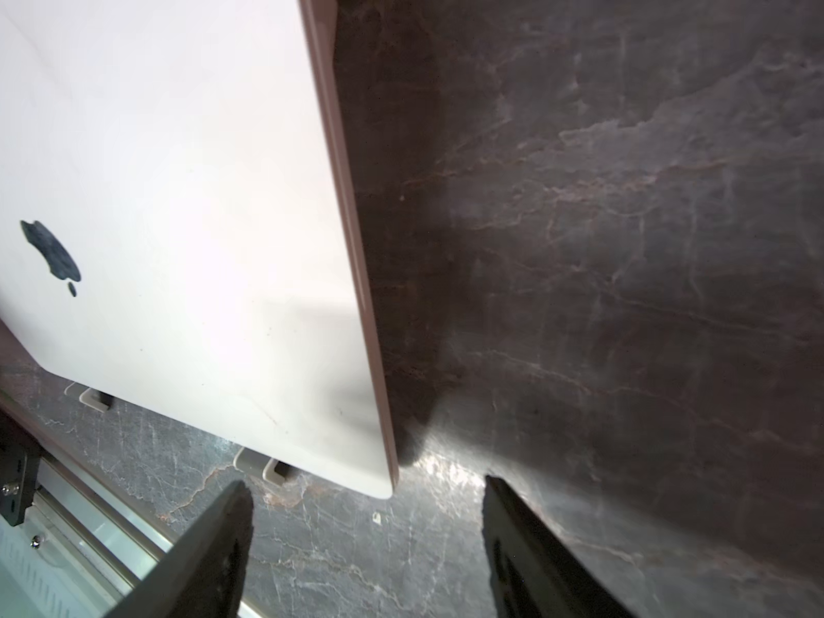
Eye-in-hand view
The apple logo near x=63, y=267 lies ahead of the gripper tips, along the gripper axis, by 10.1 centimeters.
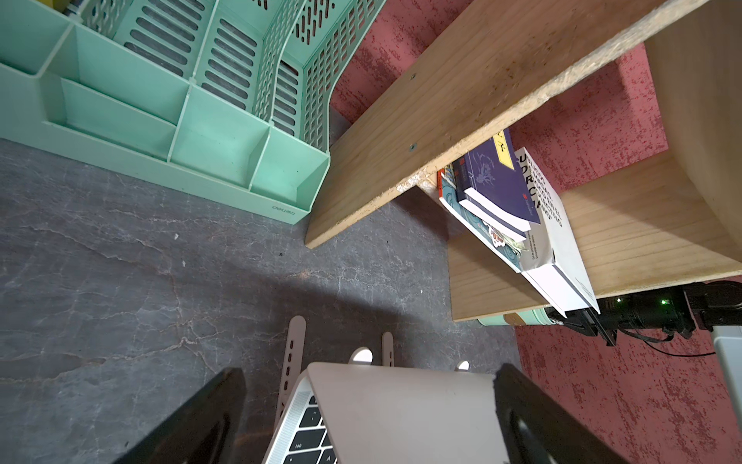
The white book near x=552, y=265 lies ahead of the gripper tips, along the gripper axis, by 20.4 centimeters.
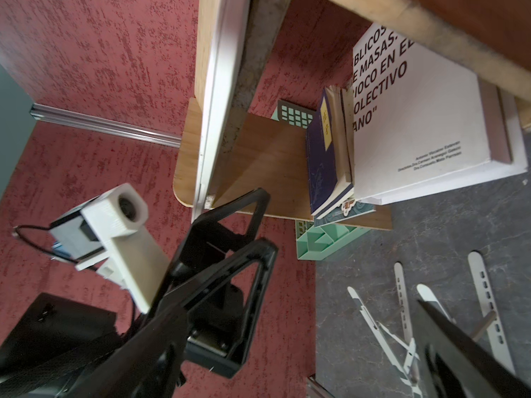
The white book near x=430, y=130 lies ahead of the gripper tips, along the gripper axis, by 14.4 centimeters.
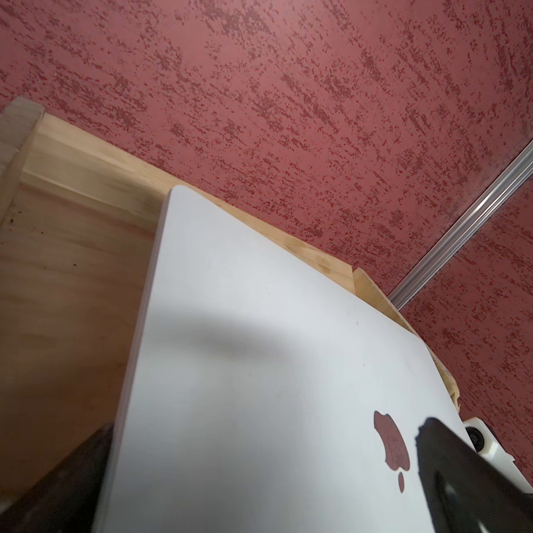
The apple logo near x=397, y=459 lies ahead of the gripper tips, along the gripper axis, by 4.0 centimeters.
